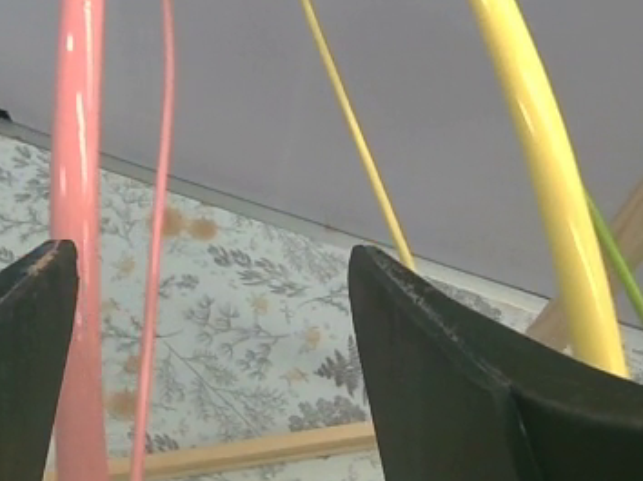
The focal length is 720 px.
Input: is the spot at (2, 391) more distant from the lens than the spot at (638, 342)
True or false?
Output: False
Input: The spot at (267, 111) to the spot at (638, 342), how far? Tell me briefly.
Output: My estimate is 424 millimeters.
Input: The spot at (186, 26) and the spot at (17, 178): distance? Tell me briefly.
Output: They're about 271 millimeters apart.
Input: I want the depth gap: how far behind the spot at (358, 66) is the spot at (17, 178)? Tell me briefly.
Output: About 123 millimeters.
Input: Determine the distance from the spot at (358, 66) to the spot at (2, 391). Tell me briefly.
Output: About 552 millimeters.
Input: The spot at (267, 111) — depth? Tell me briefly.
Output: Approximately 685 millimeters.
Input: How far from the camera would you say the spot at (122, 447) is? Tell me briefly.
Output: It's 600 millimeters away.
